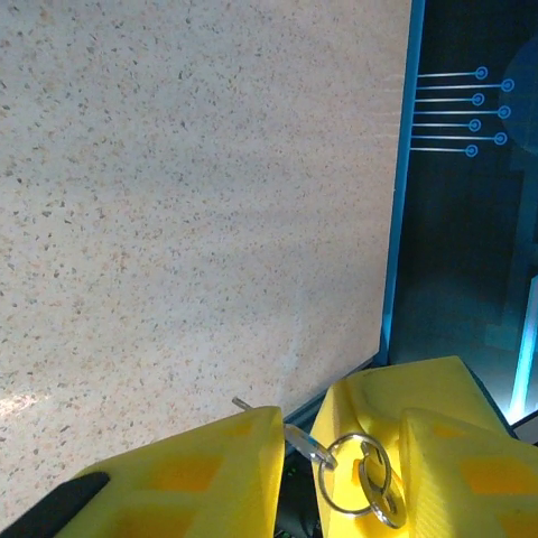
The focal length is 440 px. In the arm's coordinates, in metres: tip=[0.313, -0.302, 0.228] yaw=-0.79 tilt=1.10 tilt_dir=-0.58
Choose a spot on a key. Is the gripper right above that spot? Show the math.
Key: pixel (307, 445)
Where the gripper would land: (341, 428)
Error right in the picture ≈ 0.009 m, after correcting for the viewing angle (in raw pixels, the point is left of the landing spot)
Error up in the picture ≈ -0.016 m
Picture right, in the arm's axes = (cos(yaw), sin(yaw)) = (cos(-0.79), sin(-0.79)) = (0.704, -0.710)
Picture up, in the arm's axes = (-sin(yaw), cos(yaw)) = (0.710, 0.704)
Move = error right × picture right + error up × picture up = 0.009 × (0.704, -0.710) + (-0.016) × (0.710, 0.704) = (-0.005, -0.018) m
New position = tip + move = (0.313, -0.302) + (-0.005, -0.018) = (0.308, -0.320) m
Distance to move = √((-0.005)² + (-0.018)²) = 0.019 m
Lined up (within 0.02 m)? 0.019 < 0.02, so yes
